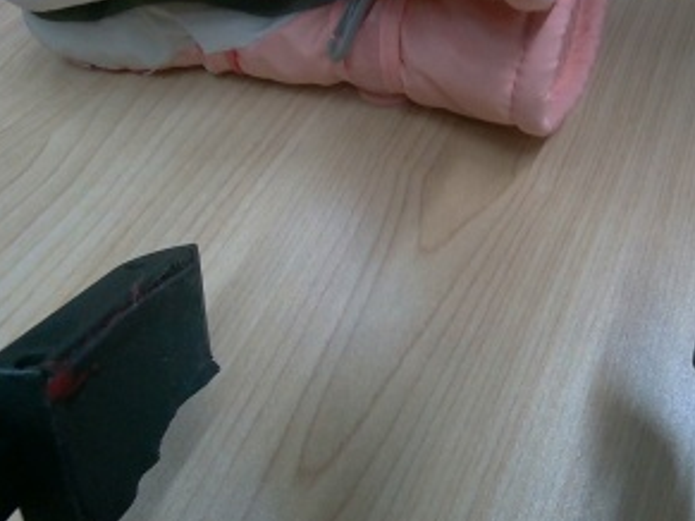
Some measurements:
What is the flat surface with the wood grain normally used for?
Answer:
Putting things on, like a tabletop.
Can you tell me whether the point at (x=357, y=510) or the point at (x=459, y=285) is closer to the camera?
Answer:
the point at (x=357, y=510)
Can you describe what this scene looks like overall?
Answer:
A light wood-grain surface fills most of the view. At the top lies a soft, puffy pink item with some white and dark material beside it and a small grey piece on it. A dark, worn piece with a jagged edge and a red mark, probably part of the gripper, juts in at the lower left.
